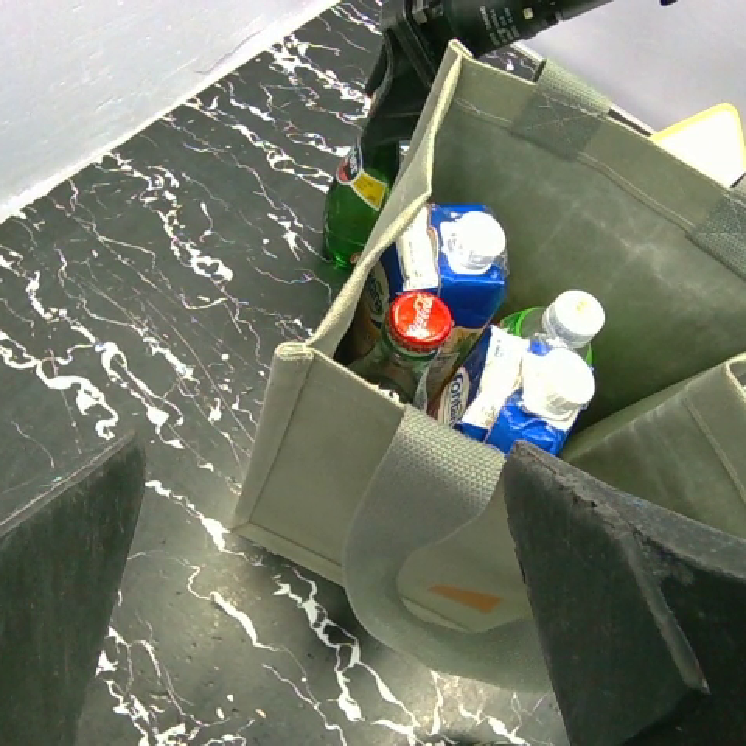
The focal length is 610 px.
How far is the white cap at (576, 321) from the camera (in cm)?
33.4
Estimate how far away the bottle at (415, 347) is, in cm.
25.7
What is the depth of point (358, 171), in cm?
50.6
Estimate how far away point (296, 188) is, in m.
0.647
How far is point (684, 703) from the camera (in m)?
0.073
